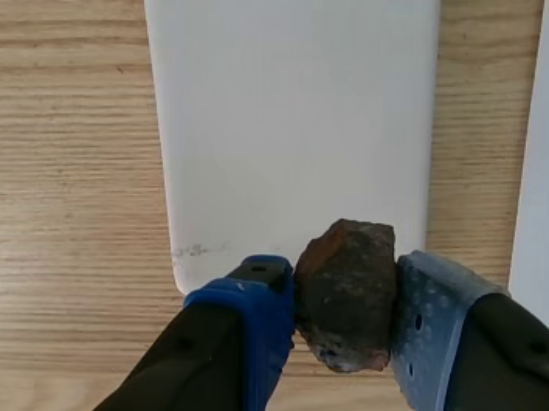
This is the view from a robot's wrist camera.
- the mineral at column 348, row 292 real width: 2 cm
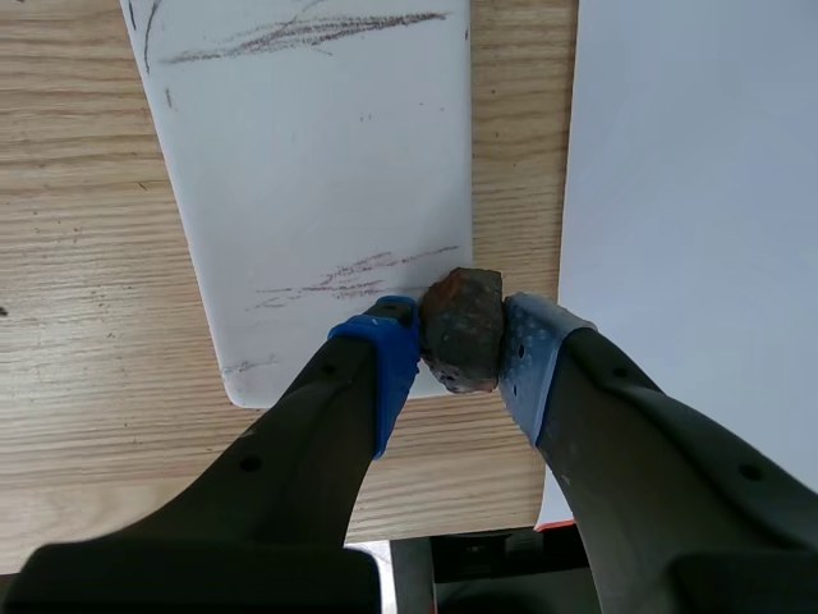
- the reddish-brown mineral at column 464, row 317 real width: 2 cm
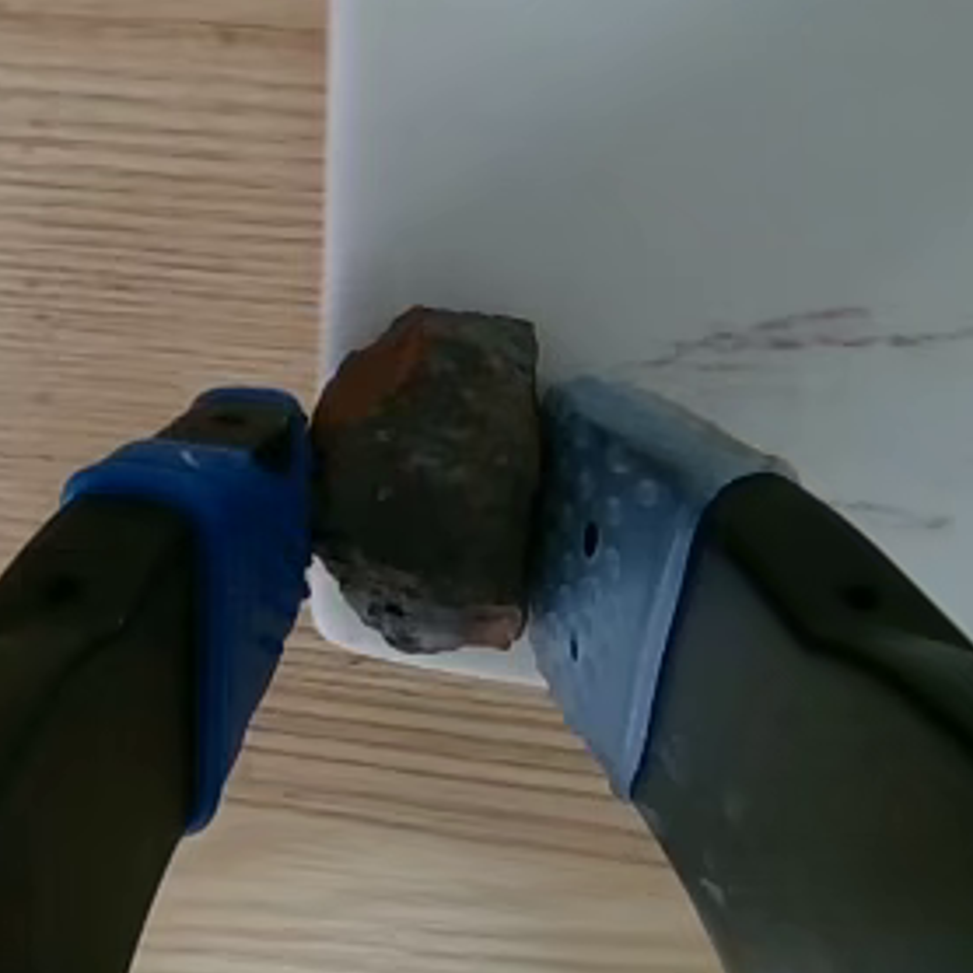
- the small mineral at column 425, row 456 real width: 2 cm
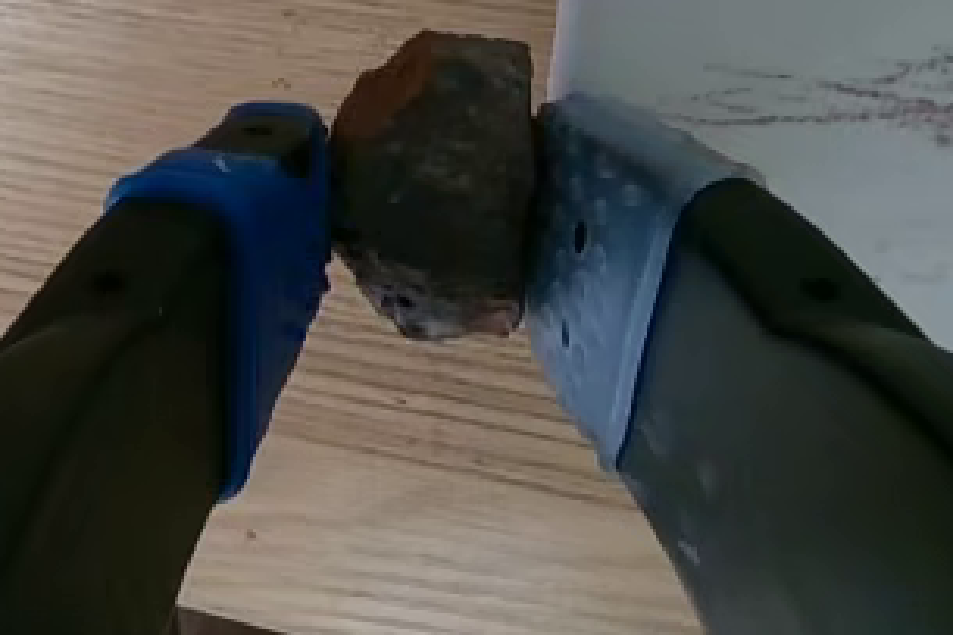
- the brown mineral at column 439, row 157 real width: 2 cm
